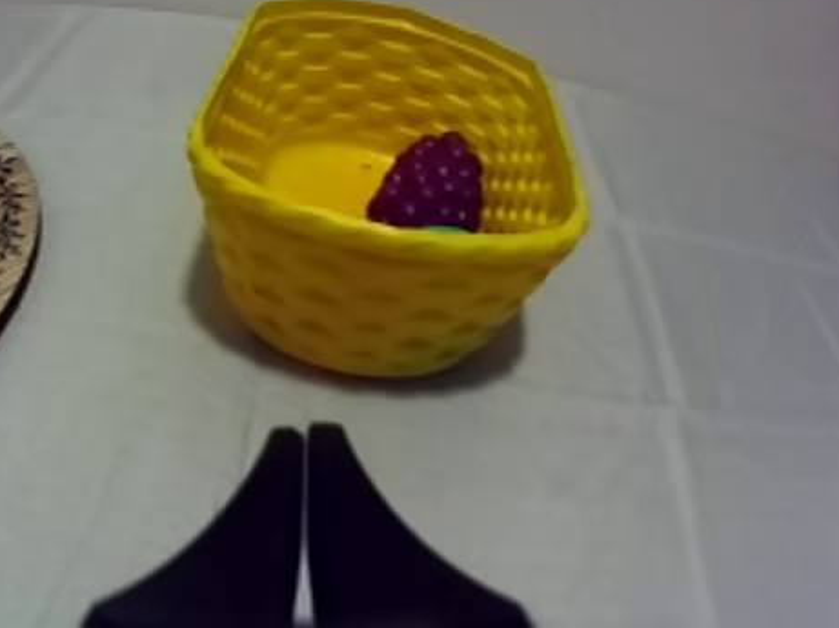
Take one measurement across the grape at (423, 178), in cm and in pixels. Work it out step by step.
Physical span ≈ 5.5 cm
Opposite edges: (385, 176), (481, 183)
Span in pixels = √((481 - 385)² + (183 - 176)²) = 96 px
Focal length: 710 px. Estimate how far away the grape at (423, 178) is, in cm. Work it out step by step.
Distance = focal length · physical span / span in pixels = 710 · 5.5 / 96 = 40.7 cm
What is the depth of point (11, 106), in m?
0.463
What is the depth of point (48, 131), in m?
0.448
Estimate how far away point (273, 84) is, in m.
0.416
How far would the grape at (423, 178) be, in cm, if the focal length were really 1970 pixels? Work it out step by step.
Distance = focal length · physical span / span in pixels = 1970 · 5.5 / 96 = 112.9 cm
